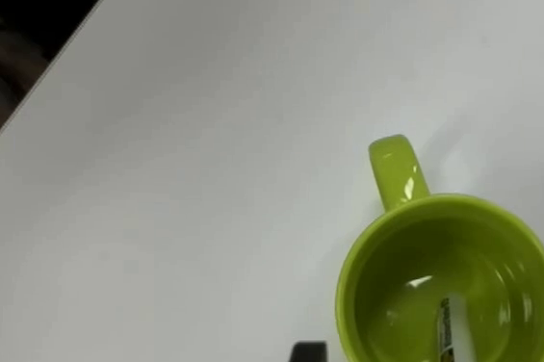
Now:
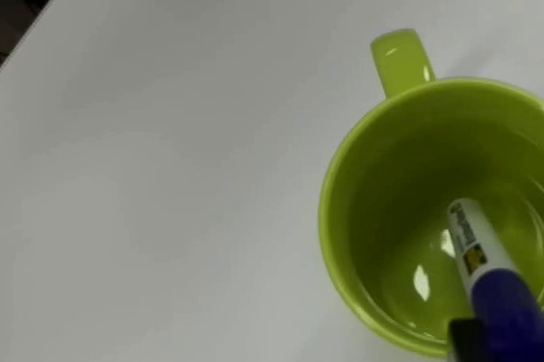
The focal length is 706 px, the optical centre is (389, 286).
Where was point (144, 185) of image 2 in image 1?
[150, 238]
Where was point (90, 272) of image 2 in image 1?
[100, 316]
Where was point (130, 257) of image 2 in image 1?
[138, 303]
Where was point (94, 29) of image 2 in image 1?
[99, 90]
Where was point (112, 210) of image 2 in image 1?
[119, 260]
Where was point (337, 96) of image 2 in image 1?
[326, 164]
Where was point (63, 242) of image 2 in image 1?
[73, 288]
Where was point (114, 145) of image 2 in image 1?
[120, 200]
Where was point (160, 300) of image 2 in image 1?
[166, 343]
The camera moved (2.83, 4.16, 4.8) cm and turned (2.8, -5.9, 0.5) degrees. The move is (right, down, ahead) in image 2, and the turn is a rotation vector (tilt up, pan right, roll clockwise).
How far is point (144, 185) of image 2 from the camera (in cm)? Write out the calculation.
In image 1: (150, 238)
Lens distortion: small
Corrected for the turn = (150, 238) rotated by (-2.8, 5.9, -0.5) degrees = (229, 275)
Disparity in y = 275 − 185 = 90 px
Pixels from centre = 275 − 286 = -11 px
Depth = (focal length × move down − pixels from centre × move ahead) ÷ disparity = (706 × 4.16 − (-11) × 4.8) ÷ 90 = (2936.96 − (-52.8)) ÷ 90 = 2989.76 ÷ 90 = 33.2 cm
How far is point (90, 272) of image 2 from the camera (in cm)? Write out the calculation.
In image 1: (100, 316)
Lens distortion: small
Corrected for the turn = (100, 316) rotated by (-2.8, 5.9, -0.5) degrees = (181, 351)
Disparity in x = 181 − 90 = 91 px
Pixels from centre = 181 − 389 = -208 px
Depth = (focal length × move right − pixels from centre × move ahead) ÷ disparity = (706 × 2.83 − (-208) × 4.8) ÷ 91 = (1997.98 − (-998.4)) ÷ 91 = 2996.38 ÷ 91 = 32.9 cm
